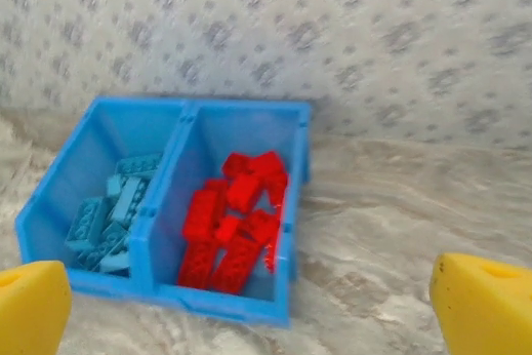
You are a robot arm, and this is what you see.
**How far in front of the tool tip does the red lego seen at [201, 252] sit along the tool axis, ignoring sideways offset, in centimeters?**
~29.5 cm.

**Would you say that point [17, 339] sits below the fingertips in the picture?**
Yes.

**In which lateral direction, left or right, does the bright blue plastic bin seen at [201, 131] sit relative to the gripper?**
Left.

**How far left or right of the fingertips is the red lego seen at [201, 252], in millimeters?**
52 mm to the left.

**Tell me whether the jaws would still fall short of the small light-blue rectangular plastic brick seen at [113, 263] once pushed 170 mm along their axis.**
Yes.

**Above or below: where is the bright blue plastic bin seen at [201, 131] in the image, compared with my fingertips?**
Above.

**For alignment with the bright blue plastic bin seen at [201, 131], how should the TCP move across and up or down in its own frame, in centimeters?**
5.7 cm to the left, then 16.2 cm down.

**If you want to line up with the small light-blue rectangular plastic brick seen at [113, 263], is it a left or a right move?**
Left.

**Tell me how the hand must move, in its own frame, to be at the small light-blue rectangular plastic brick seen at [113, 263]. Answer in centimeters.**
15.5 cm to the left, then 27.5 cm down, then 28.5 cm forward.

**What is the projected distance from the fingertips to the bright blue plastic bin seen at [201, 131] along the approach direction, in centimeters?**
~40.5 cm.

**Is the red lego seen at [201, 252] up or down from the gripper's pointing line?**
Down.

